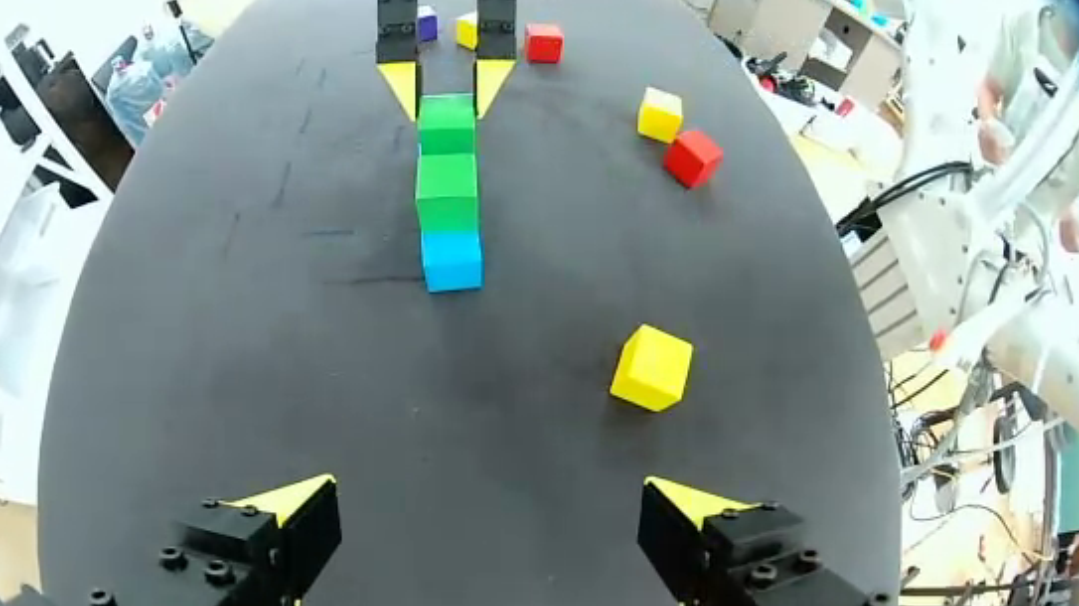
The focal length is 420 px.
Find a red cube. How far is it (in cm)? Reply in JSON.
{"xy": [692, 161], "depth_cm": 25.7}
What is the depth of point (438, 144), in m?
0.203
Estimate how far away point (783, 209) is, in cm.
27.5
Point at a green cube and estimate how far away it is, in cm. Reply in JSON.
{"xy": [450, 173], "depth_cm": 19.7}
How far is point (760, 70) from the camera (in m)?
1.292
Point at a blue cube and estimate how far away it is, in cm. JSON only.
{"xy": [450, 253], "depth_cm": 21.3}
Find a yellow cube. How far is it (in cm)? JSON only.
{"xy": [660, 118], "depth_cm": 27.5}
